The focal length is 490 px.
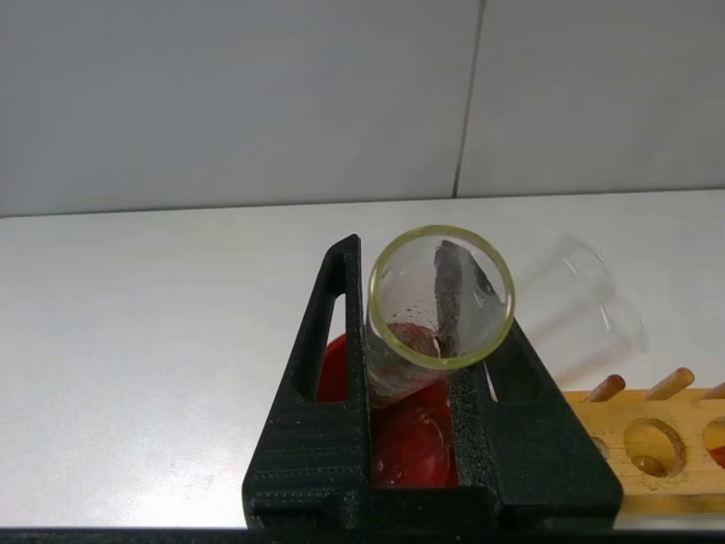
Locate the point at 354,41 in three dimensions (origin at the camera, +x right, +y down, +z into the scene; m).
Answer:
(-0.004, -0.127, 0.266)

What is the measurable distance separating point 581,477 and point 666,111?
317 millimetres

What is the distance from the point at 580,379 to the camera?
300 mm

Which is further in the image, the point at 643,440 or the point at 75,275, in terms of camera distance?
the point at 75,275

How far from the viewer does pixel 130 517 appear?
0.884 ft

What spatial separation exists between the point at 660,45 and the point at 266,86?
0.225 metres

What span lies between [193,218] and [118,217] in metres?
0.065

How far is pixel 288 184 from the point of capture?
0.371 metres

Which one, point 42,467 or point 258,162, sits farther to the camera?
point 258,162

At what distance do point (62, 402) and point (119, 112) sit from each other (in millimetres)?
190

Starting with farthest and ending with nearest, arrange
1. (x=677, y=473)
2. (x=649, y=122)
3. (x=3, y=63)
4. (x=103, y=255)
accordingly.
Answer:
(x=103, y=255) → (x=649, y=122) → (x=3, y=63) → (x=677, y=473)

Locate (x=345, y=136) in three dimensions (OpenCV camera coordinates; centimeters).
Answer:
(-1.1, -9.1, 32.7)

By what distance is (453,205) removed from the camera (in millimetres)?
384

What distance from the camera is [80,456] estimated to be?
0.290 meters

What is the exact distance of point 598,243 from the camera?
35.6cm

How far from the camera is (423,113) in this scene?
1.016ft

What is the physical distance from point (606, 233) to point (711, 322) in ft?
0.289

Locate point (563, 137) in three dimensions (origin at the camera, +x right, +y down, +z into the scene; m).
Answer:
(0.136, -0.090, 0.328)

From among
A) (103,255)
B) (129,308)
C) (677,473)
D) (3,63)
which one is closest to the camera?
(677,473)

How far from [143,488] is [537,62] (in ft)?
1.094

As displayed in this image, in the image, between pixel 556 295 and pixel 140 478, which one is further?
pixel 556 295

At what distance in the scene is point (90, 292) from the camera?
0.359 m

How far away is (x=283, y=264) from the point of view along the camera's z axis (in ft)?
1.193
